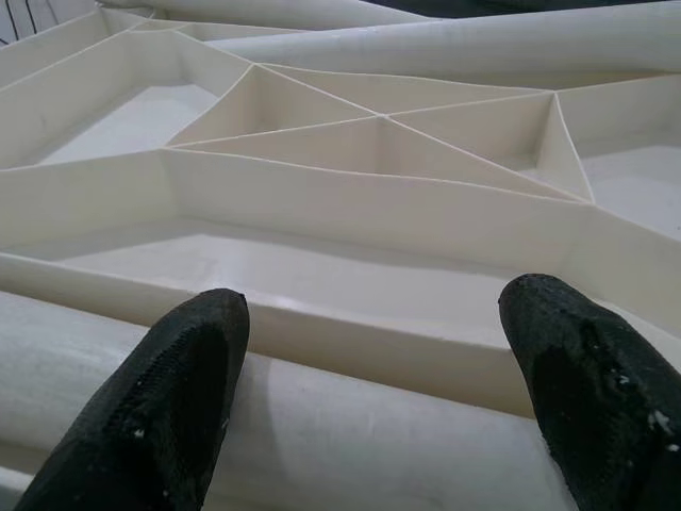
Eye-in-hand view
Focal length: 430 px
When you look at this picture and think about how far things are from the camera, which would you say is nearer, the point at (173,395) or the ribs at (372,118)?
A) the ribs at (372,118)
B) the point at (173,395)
B
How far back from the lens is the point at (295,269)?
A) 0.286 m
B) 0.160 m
B
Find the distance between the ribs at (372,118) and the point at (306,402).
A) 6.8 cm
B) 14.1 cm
B
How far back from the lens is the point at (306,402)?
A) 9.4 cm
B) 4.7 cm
A
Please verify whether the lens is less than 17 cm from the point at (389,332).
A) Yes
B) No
A
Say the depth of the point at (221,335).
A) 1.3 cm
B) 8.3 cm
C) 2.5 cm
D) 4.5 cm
B
